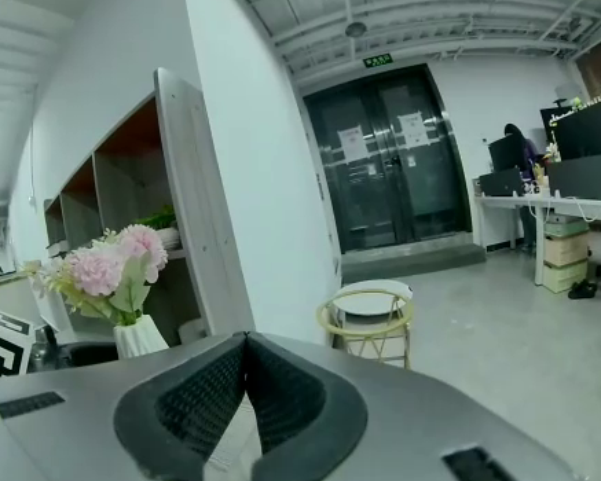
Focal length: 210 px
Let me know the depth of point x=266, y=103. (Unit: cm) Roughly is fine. Close to 83 cm.
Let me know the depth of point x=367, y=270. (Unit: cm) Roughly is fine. Close to 304 cm.
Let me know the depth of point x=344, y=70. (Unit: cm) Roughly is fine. Close to 234 cm.
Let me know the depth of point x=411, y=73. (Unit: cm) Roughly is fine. Close to 244 cm.
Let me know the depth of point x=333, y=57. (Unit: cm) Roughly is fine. Close to 222 cm.
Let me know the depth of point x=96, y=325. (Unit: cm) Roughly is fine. Close to 60 cm.
